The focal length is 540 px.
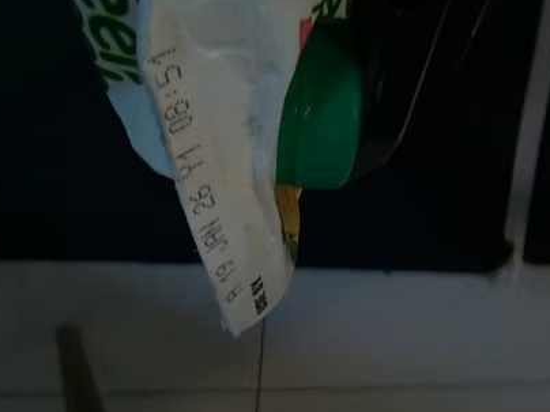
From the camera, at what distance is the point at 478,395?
883 mm

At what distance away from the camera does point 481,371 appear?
0.88m

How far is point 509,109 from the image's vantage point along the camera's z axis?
2.582 ft

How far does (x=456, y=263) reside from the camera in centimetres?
82.6

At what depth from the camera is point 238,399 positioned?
804 mm

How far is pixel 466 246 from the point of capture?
82.4 cm

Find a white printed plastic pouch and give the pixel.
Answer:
(213,124)

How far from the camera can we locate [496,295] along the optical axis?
85.4cm
